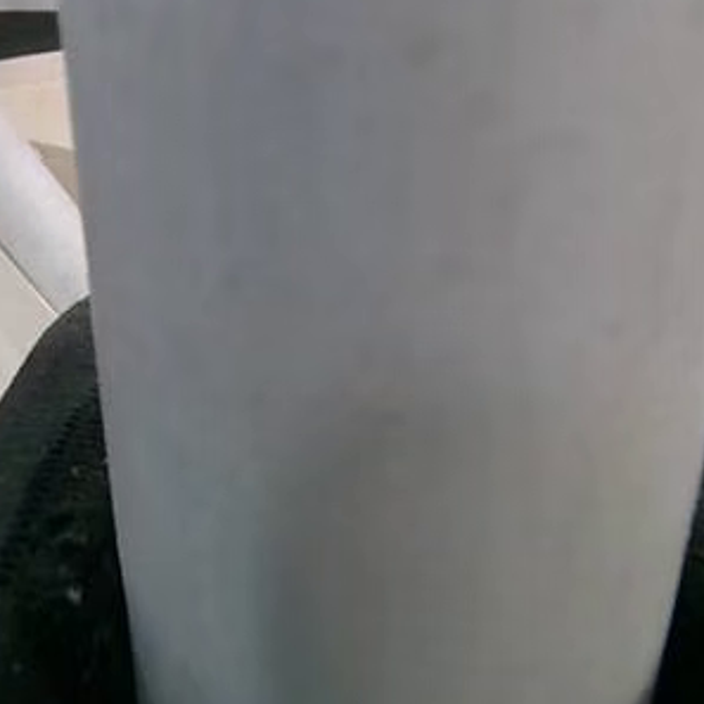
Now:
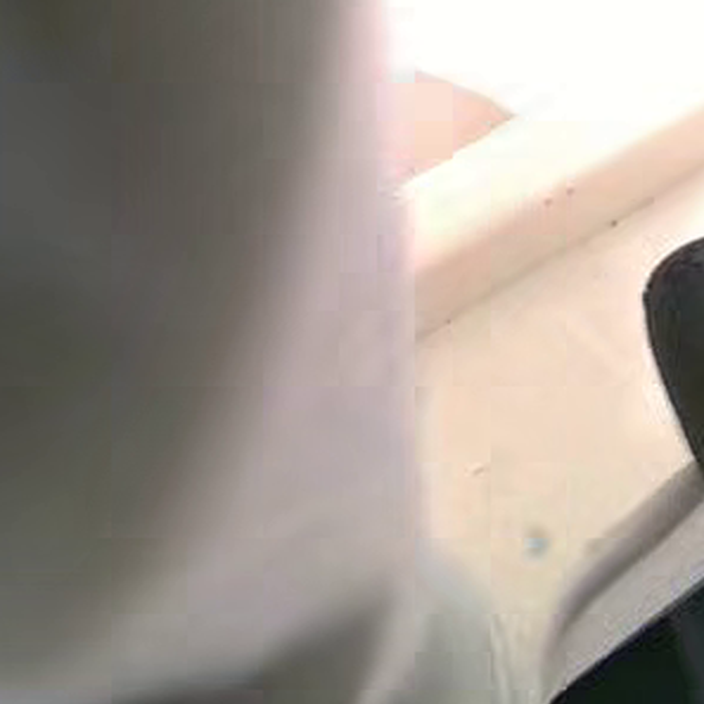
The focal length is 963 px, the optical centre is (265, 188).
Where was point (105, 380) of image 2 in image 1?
out of view
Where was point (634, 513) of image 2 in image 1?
out of view
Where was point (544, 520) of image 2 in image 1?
out of view
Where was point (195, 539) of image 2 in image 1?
out of view
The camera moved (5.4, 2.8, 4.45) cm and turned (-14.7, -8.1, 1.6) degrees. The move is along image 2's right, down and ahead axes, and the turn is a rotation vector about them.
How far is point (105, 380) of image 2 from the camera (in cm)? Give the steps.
In image 1: out of view, so can't triangulate
Estimated depth ≈ 6.4 cm
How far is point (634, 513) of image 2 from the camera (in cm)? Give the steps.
In image 1: out of view, so can't triangulate
Estimated depth ≈ 10.9 cm
